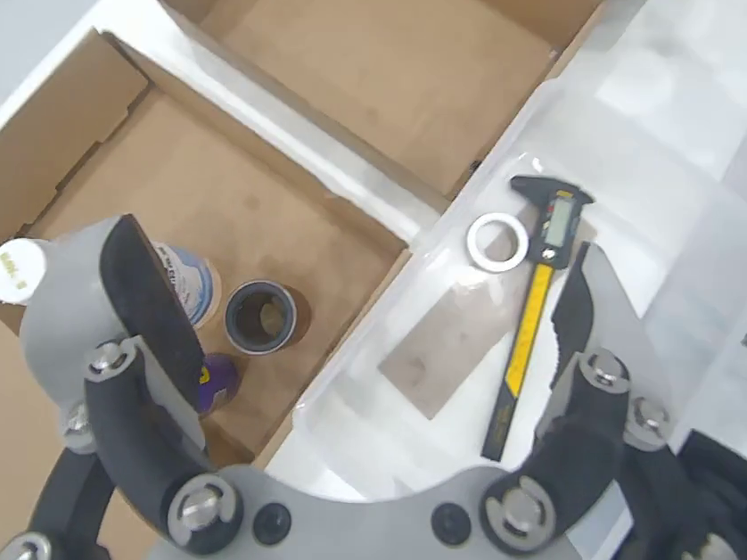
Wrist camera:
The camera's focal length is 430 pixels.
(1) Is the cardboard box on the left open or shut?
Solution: Open
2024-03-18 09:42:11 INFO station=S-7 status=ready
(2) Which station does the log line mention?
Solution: S-7
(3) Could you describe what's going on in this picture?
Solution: A two-fingered gripper hovers over a cardboard box holding several containers and a pale tray beside it. In the tray are a digital caliper, a white ring and a flat greyish rectangular piece. Another brown cardboard compartment is visible at the top.
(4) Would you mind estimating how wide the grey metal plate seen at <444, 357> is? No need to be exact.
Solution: Roughly 6 centimeters
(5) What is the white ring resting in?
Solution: A pale plastic tray
